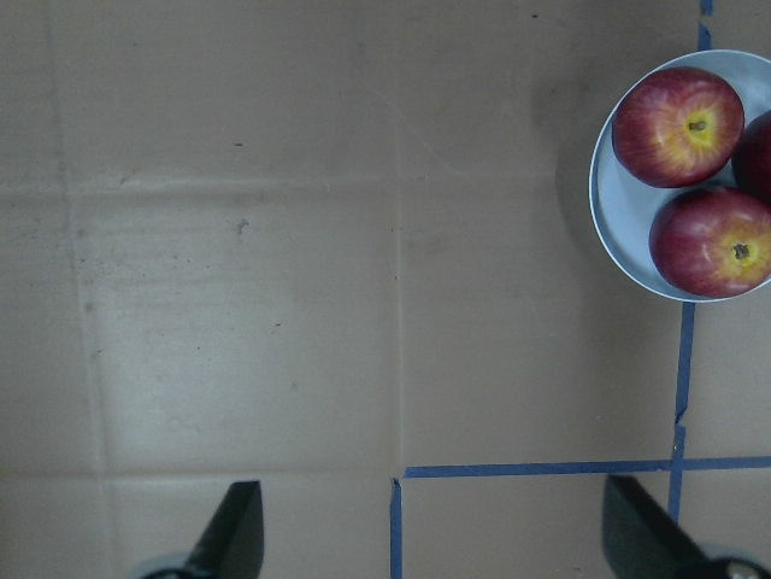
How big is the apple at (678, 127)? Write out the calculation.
Actual span: about 7.7 cm
Opposite edges: (636, 85), (719, 168)
Span in pixels = sqrt((719 - 636)^2 + (168 - 85)^2) = 117 px
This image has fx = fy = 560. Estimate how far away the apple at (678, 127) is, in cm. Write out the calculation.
Depth = focal length * actual span / span in pixels = 560 * 7.7 / 117 = 36.9 cm
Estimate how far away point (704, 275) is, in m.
0.38
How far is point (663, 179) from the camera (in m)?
0.37
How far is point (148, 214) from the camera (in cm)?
42.7
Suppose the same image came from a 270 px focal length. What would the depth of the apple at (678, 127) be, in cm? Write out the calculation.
Depth = focal length * actual span / span in pixels = 270 * 7.7 / 117 = 17.8 cm
